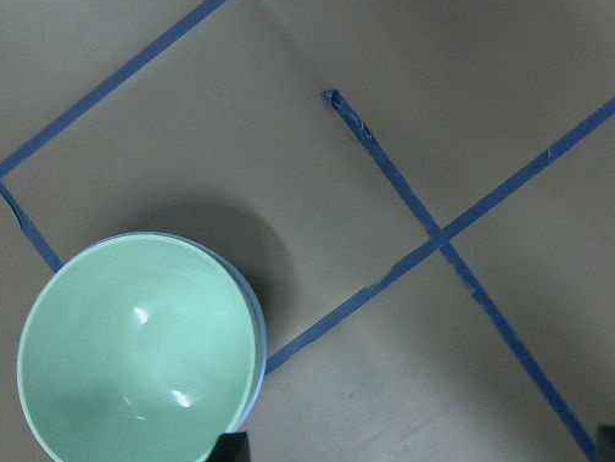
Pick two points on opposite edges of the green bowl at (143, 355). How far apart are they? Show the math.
Actual size ≈ 15.8 cm
Opposite edges: (46, 451), (230, 266)
Apparent size = √((230 − 46)² + (451 − 266)²) = 261 px
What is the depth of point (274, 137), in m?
0.417
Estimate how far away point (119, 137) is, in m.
0.417
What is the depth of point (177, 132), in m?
0.417
